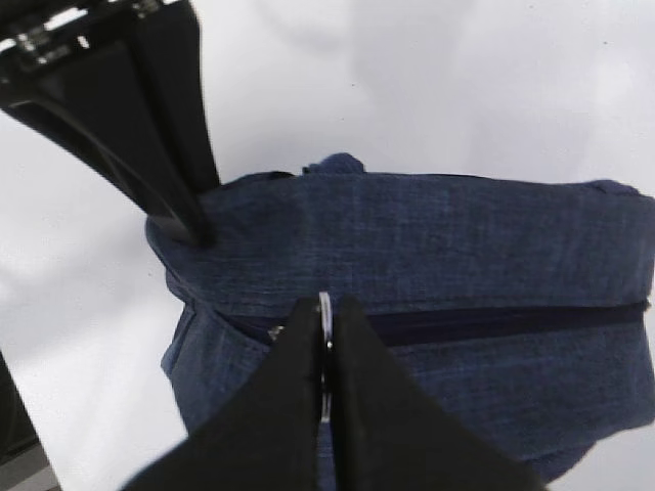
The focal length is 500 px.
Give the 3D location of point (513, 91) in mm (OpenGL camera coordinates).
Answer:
(147, 109, -405)

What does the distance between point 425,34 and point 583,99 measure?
0.141 metres

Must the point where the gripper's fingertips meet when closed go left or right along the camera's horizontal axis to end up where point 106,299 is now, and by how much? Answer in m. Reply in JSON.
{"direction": "left", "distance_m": 0.158}

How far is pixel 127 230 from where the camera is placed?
1.198 ft

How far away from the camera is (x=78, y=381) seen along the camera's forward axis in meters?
0.358

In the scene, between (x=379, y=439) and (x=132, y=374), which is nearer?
(x=379, y=439)

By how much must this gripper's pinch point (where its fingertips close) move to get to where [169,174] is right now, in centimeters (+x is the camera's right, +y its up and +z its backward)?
(-4.7, 4.1, -3.1)

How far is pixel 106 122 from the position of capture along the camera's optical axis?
13.7 centimetres

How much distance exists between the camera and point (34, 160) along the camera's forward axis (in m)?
0.361

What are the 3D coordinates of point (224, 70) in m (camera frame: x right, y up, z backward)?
(-0.079, 0.118, -0.378)

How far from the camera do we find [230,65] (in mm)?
379

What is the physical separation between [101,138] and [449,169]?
30.2cm

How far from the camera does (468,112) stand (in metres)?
0.399

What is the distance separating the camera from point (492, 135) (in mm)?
401

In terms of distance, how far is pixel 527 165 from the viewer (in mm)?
404

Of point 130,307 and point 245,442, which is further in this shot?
point 130,307

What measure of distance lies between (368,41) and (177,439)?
32.9 centimetres

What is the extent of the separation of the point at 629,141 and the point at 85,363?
1.493 feet

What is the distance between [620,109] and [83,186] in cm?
42.5

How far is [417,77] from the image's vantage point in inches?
15.58

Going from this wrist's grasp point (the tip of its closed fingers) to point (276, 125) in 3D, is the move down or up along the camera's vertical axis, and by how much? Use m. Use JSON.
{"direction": "up", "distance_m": 0.103}

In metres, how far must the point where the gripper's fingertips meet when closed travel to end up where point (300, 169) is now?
0.271

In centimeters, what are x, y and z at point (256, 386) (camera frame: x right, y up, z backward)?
(-1.2, -2.6, -8.2)

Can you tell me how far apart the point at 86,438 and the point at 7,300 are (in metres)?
0.112

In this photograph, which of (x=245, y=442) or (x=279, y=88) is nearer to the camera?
(x=245, y=442)
